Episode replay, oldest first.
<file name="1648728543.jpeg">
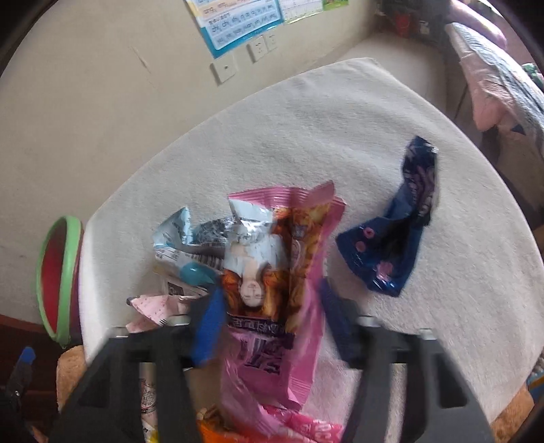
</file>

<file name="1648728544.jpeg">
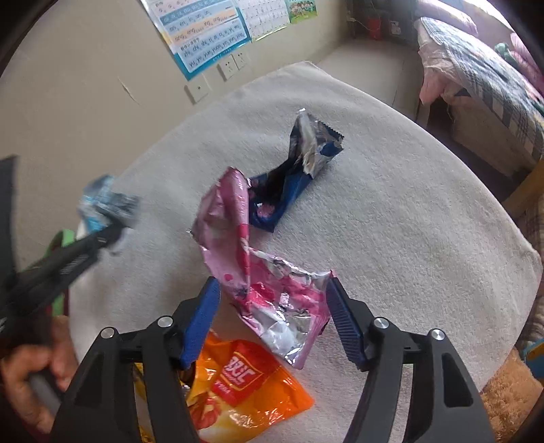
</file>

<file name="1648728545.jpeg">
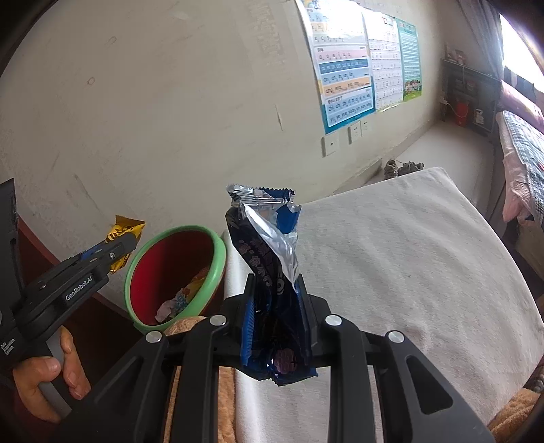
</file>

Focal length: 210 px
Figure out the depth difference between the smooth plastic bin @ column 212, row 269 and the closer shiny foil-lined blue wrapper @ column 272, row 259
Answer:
approx. 8.7 in
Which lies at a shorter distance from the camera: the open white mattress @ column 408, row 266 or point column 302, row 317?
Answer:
point column 302, row 317
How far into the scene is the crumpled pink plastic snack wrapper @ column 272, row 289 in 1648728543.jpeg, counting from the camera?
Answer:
approx. 4.3 in
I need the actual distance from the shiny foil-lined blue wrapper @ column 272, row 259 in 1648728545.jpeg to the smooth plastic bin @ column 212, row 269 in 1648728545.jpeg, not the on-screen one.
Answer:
approx. 9.7 in
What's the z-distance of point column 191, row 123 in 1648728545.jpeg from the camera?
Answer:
approx. 18.0 in
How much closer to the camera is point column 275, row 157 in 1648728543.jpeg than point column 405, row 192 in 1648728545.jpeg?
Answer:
6.9 in
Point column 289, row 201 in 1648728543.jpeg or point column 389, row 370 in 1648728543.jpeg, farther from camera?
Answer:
point column 289, row 201 in 1648728543.jpeg
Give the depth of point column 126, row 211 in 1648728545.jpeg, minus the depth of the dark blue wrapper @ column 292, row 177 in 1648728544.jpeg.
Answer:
11.8 in
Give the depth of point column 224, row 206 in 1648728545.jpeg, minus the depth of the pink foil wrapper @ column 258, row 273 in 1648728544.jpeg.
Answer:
20.9 in
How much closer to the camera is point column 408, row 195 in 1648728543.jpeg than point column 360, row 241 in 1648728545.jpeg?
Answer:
8.2 in
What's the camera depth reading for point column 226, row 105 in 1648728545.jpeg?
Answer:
approx. 19.0 in
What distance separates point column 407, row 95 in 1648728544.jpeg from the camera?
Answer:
approx. 32.1 in
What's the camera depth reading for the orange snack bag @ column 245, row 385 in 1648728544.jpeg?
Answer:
approx. 4.3 in
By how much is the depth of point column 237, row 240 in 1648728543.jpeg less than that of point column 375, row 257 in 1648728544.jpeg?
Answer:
1.5 in
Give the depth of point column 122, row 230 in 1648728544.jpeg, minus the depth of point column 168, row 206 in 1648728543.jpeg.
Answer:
-1.6 in
